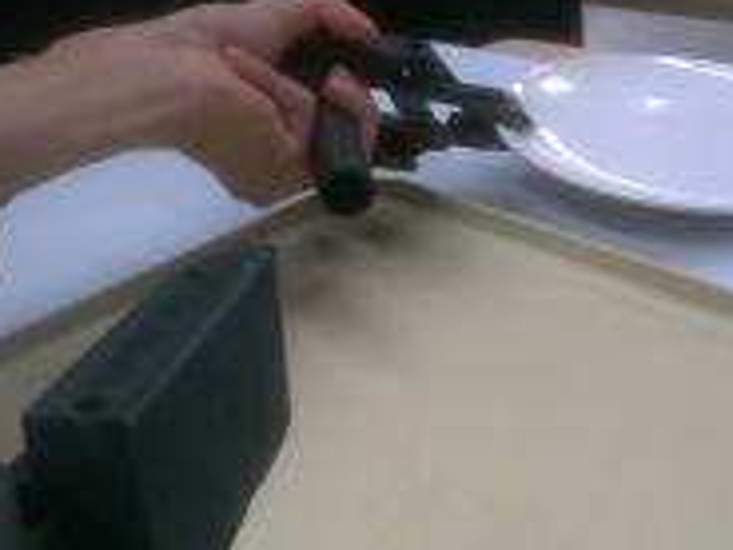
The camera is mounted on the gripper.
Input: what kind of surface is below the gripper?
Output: A beige tray with a raised rim, sitting on a white surface.
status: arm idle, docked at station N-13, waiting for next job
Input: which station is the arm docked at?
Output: Station N-13
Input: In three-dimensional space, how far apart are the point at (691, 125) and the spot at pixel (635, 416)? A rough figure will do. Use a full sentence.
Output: The actual distance between the point at (691, 125) and the spot at pixel (635, 416) is close to 26 cm.
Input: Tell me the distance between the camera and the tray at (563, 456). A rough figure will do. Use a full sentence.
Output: The tray at (563, 456) is at a depth of 28 cm.
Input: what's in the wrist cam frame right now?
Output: A hand holds a black mechanical part with a tube-like end over a beige tray, with a shiny white plate at the right and a dark gripper finger in the lower left.
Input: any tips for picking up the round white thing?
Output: Grip it gently by the rim and keep it level, since it looks smooth and could slip or chip.
